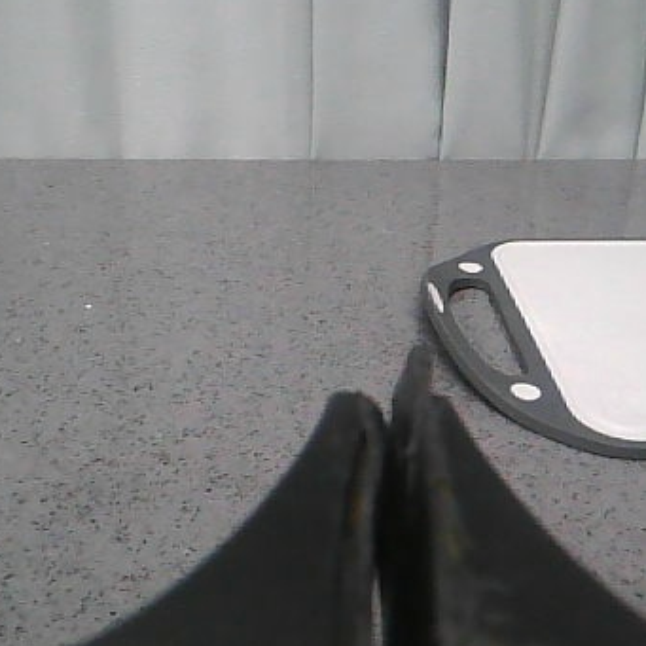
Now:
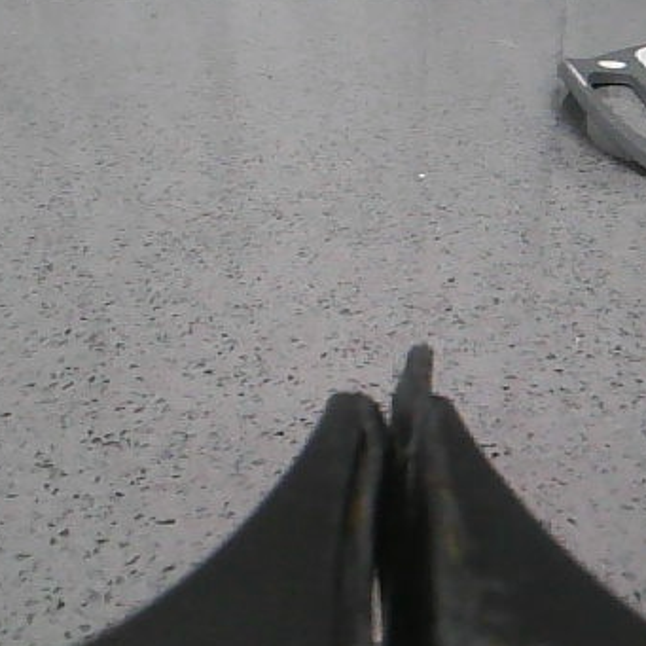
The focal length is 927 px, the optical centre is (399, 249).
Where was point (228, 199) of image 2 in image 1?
[119, 439]
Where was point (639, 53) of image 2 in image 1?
[495, 253]
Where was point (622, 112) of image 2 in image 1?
[475, 327]
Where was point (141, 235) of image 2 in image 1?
[37, 488]
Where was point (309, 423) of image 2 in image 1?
out of view
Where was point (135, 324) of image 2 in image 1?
[32, 603]
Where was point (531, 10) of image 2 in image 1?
[406, 183]
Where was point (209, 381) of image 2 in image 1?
out of view
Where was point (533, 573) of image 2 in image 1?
on the gripper
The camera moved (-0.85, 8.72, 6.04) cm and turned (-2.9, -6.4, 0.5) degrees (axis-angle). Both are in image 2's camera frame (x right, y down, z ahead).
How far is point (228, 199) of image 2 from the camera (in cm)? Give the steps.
Same point in image 1: (119, 439)
Lens distortion: small
With the camera's turn undone = (119, 439) rotated by (2.9, 6.4, -0.5) degrees = (232, 388)
Parallax in y = 388 - 199 = 189 px
Pixels from centre = 388 - 249 = 139 px
Depth = (focal length · move down - pixels from centre · move ahead) / parallax = (927 · 8.72 - 139 · 6.04) / 189 = (8083.44 - 839.56) / 189 = 7243.88 / 189 = 38.3 cm
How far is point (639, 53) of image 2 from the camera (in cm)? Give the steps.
Same point in image 1: (495, 253)
Lens distortion: small
With the camera's turn undone = (495, 253) rotated by (2.9, 6.4, -0.5) degrees = (601, 204)
Parallax in y = 204 - 53 = 151 px
Pixels from centre = 204 - 249 = -45 px
Depth = (focal length · move down - pixels from centre · move ahead) / parallax = (927 · 8.72 - (-45) · 6.04) / 151 = (8083.44 - (-271.8)) / 151 = 8355.24 / 151 = 55.3 cm
